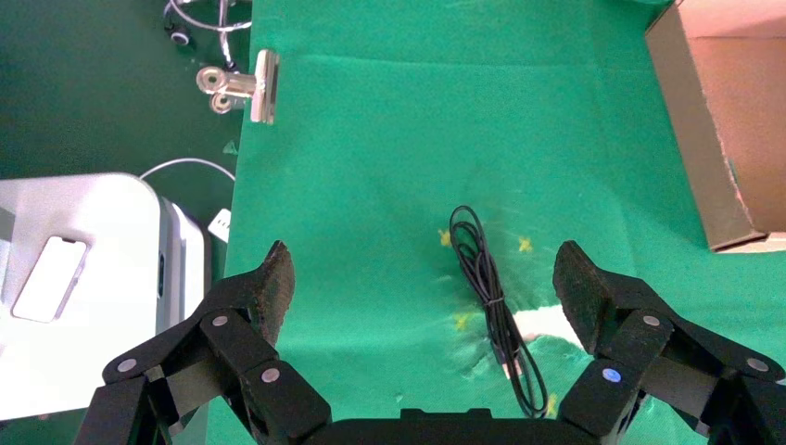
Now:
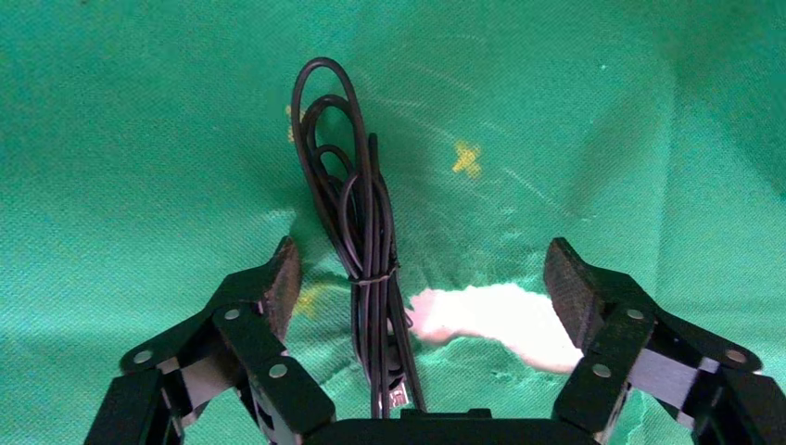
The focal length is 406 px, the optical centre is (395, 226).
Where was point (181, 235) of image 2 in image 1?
[397, 293]
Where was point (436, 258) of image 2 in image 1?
[520, 294]
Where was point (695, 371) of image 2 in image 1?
on the gripper
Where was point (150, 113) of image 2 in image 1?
[381, 239]
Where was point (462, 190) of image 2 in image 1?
[525, 259]
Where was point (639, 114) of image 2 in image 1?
[604, 214]
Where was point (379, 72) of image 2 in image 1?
[477, 211]
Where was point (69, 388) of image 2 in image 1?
[349, 376]
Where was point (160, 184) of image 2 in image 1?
[387, 270]
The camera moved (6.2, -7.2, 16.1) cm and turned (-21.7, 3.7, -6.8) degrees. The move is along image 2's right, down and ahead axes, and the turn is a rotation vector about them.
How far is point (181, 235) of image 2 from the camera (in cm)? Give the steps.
In image 1: (397, 293)
Lens distortion: small
With the camera's turn undone = (397, 293) rotated by (21.7, -3.7, 6.8) degrees = (372, 136)
Disparity in x = 372 - 181 = 191 px
Pixels from centre = 372 - 395 = -23 px
Depth = (focal length × move right - pixels from centre × move ahead) / disparity = (406 × 6.2 - (-23) × 16.1) / 191 = (2517.2 - (-370.3)) / 191 = 2887.5 / 191 = 15.1 cm
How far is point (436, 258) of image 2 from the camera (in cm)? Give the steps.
In image 1: (520, 294)
Lens distortion: small
With the camera's turn undone = (520, 294) rotated by (21.7, -3.7, 6.8) degrees = (492, 152)
Disparity in y = 152 - 258 = -106 px
Pixels from centre = 152 - 226 = -74 px
Depth = (focal length × move down - pixels from centre × move ahead) / disparity = (406 × (-7.2) - (-74) × 16.1) / (-106) = (-2923.2 - (-1191.4)) / (-106) = -1731.8 / (-106) = 16.3 cm
